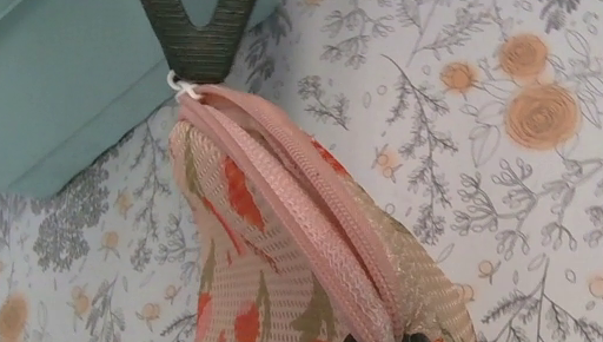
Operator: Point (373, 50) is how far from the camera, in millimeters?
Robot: around 334 mm
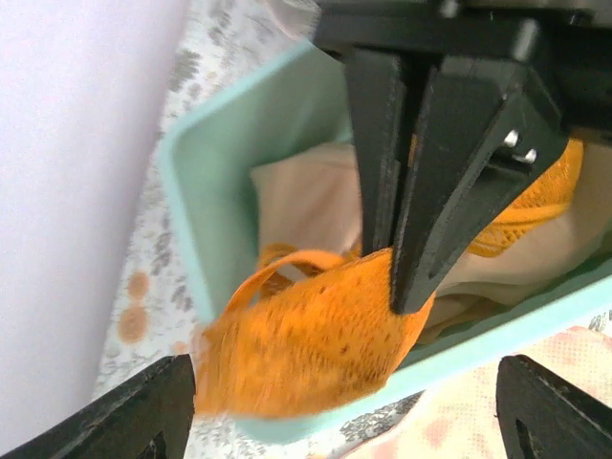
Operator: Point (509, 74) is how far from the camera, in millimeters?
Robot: around 91 mm
